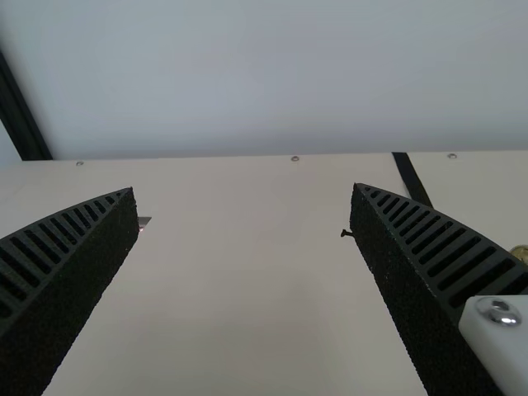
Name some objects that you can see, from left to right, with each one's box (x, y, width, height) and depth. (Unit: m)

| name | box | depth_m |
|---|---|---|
| black strap | [0, 51, 53, 109] | 0.669 |
| black strap | [393, 153, 40, 55] | 0.444 |

